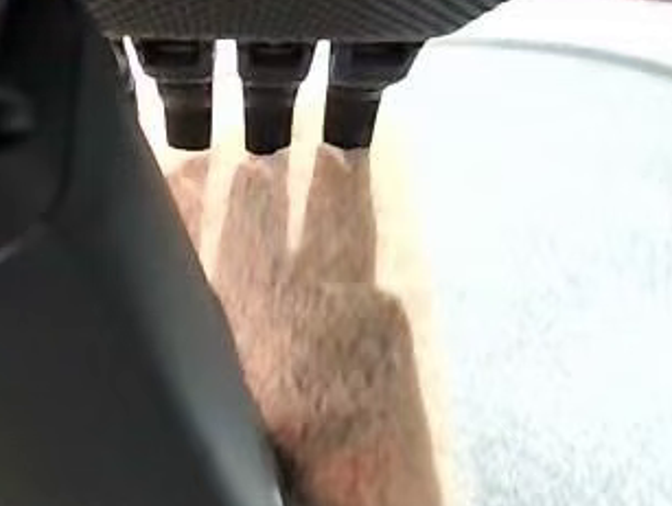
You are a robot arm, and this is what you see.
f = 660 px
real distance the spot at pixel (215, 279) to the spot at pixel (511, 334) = 19 in
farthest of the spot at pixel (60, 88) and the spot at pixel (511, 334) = the spot at pixel (511, 334)
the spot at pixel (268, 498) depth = 4 in
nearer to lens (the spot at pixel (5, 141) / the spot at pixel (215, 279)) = the spot at pixel (5, 141)
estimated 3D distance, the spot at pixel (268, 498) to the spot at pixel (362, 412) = 1 in
